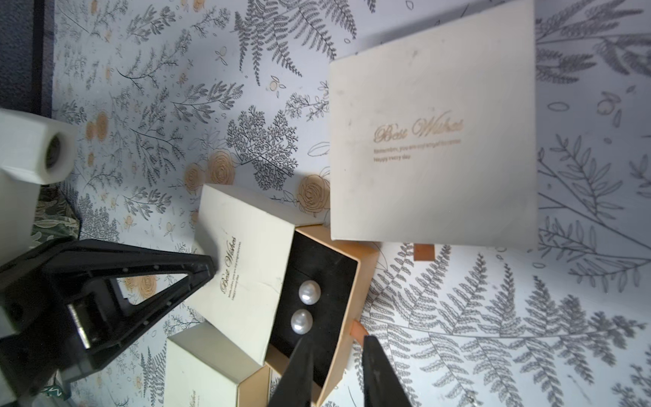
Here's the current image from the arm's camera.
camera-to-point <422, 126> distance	112 mm
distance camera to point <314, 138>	184 mm
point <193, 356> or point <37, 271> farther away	Point <193, 356>
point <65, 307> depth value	140 mm
